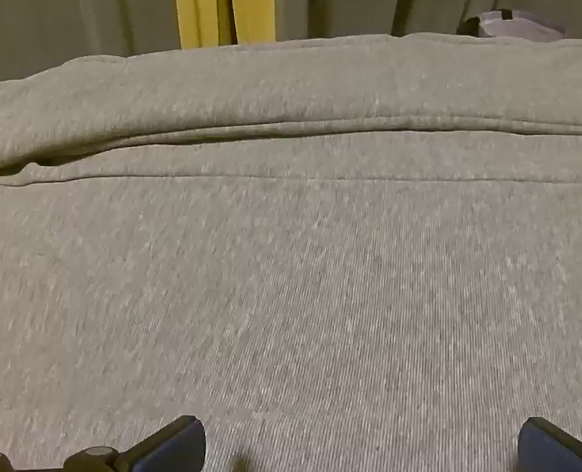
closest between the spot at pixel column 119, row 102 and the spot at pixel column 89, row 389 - the spot at pixel column 89, row 389
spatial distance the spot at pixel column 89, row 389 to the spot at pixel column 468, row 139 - 27.2 cm
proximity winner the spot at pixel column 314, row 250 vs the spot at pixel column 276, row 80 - the spot at pixel column 314, row 250
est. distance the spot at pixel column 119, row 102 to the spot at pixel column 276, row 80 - 11.6 cm
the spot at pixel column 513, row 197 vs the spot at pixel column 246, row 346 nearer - the spot at pixel column 246, row 346
